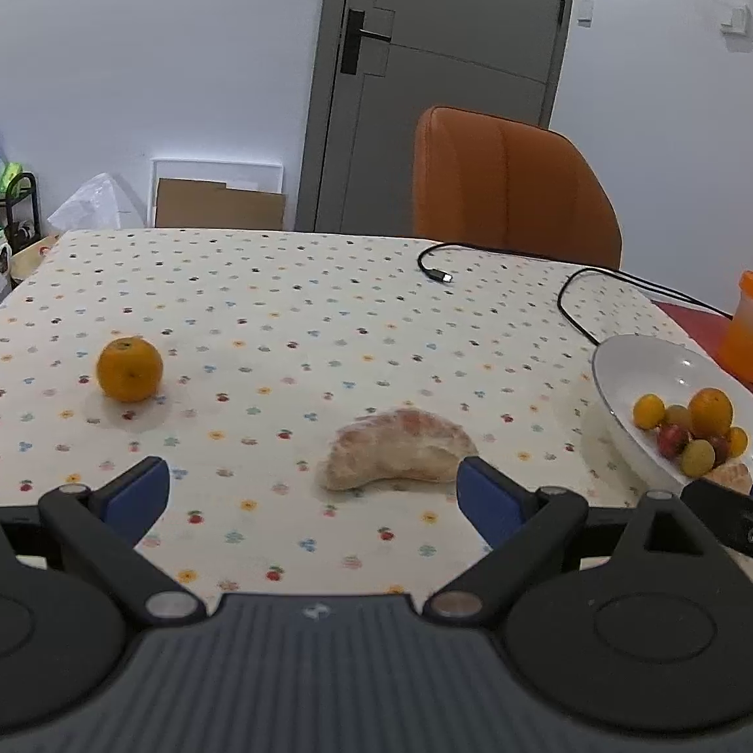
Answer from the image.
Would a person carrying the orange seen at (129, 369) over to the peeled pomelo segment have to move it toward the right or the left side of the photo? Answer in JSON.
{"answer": "right"}

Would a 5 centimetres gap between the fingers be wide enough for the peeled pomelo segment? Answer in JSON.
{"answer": true}

